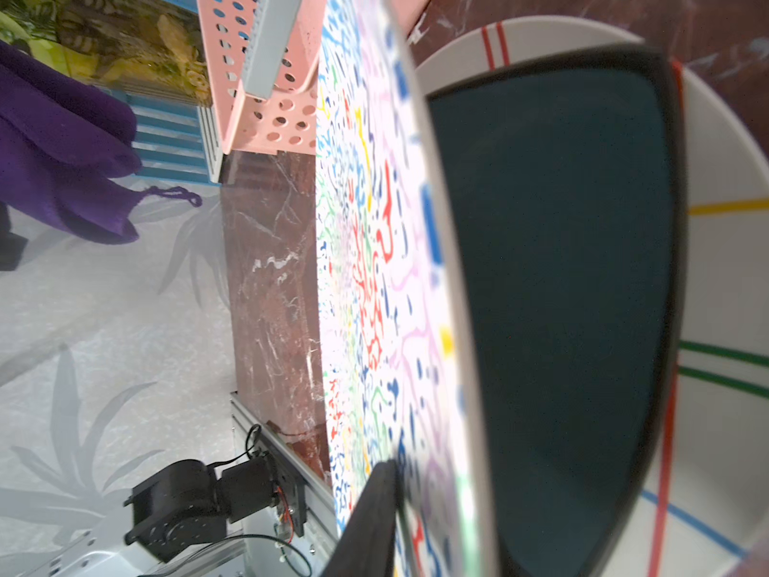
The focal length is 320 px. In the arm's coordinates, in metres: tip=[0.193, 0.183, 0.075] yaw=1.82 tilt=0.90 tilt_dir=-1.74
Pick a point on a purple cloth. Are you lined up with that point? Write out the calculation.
Purple cloth: at (50, 131)
Where the gripper would land if lowered vertically: (547, 406)
Gap right in the image ≈ -0.306 m
Gap up in the image ≈ 0.139 m
Image right, in the arm's axes = (cos(yaw), sin(yaw)) = (cos(1.82), sin(1.82)) = (-0.247, 0.969)
Image up, in the arm's axes = (-sin(yaw), cos(yaw)) = (-0.969, -0.247)
Move = gap right × image right + gap up × image up = -0.306 × (-0.247, 0.969) + 0.139 × (-0.969, -0.247) = (-0.059, -0.331) m
Target = tip + move = (0.193, 0.183) + (-0.059, -0.331) = (0.134, -0.148) m
Length of the move = √((-0.059)² + (-0.331)²) = 0.336 m
Lined up (within 0.02 m)? 0.336 ≥ 0.02, so no
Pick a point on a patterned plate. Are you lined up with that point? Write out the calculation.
Patterned plate: at (739, 409)
Where the gripper would land if lowered vertically: (547, 406)
Gap right in the image ≈ 0.056 m
Gap up in the image ≈ 0.021 m
Image right, in the arm's axes = (cos(yaw), sin(yaw)) = (cos(1.82), sin(1.82)) = (-0.247, 0.969)
Image up, in the arm's axes = (-sin(yaw), cos(yaw)) = (-0.969, -0.247)
Move = gap right × image right + gap up × image up = 0.056 × (-0.247, 0.969) + 0.021 × (-0.969, -0.247) = (-0.034, 0.049) m
Target = tip + move = (0.193, 0.183) + (-0.034, 0.049) = (0.159, 0.232) m
Length of the move = √((-0.034)² + 0.049²) = 0.060 m
Lined up (within 0.02 m)? 0.060 ≥ 0.02, so no
